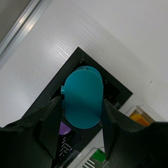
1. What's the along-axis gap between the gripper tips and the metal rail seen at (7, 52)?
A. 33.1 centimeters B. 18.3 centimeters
B
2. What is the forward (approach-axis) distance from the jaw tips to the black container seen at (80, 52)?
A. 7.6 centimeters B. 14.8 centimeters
A
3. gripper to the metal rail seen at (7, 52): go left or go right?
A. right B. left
B
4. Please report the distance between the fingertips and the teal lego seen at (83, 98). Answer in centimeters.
0.6 centimeters
